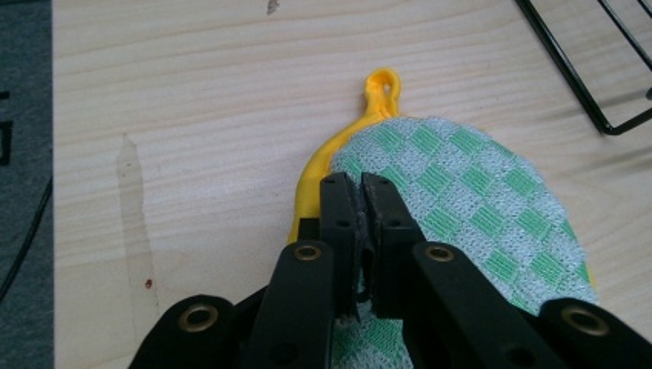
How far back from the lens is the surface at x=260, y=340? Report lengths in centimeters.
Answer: The camera is 4.9 cm from the surface at x=260, y=340.
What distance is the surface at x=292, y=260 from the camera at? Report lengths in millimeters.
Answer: It's 69 mm away.
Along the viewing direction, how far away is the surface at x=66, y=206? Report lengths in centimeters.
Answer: Approximately 13.7 cm.
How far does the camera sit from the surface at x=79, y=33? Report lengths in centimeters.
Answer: The surface at x=79, y=33 sits about 16.6 cm away.
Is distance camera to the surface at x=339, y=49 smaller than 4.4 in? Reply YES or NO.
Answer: NO
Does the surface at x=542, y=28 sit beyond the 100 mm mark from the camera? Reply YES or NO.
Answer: YES
